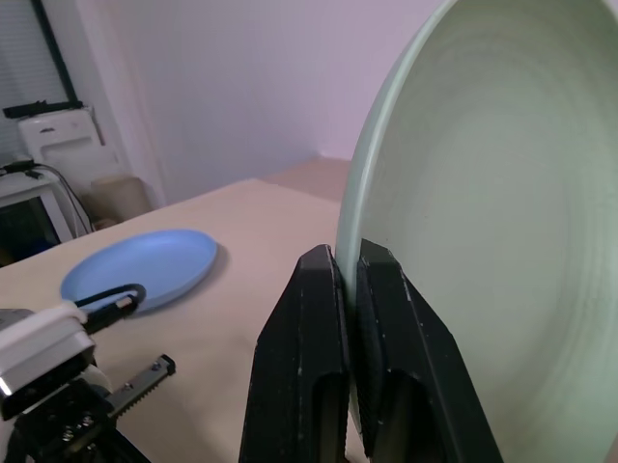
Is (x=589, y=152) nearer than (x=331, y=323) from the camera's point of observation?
No

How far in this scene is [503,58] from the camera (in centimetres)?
12.8

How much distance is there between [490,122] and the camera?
0.442ft

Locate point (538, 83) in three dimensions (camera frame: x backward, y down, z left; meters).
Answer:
(-0.141, -0.055, -0.088)

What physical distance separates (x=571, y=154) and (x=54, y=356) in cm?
24.1

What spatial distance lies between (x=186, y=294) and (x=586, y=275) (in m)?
0.382

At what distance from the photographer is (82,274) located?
19.52 inches

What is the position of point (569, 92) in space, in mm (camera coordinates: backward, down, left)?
(-148, -55, -104)

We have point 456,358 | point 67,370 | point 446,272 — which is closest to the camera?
point 456,358

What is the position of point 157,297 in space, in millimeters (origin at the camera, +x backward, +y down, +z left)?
(-408, 72, 158)

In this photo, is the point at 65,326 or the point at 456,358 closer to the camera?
the point at 456,358

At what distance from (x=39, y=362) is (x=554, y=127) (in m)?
0.238

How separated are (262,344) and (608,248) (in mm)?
180

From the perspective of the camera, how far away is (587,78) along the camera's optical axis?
0.481ft

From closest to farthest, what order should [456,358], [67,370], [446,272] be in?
[456,358], [446,272], [67,370]

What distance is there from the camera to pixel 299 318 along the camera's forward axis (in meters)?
0.066

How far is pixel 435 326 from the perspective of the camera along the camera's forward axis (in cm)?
6.6

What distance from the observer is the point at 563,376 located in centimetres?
15.9

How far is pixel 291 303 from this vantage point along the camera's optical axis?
0.070m

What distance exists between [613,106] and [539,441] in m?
0.137

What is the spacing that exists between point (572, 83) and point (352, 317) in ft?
0.459

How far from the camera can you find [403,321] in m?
0.066

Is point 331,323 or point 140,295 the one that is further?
point 140,295
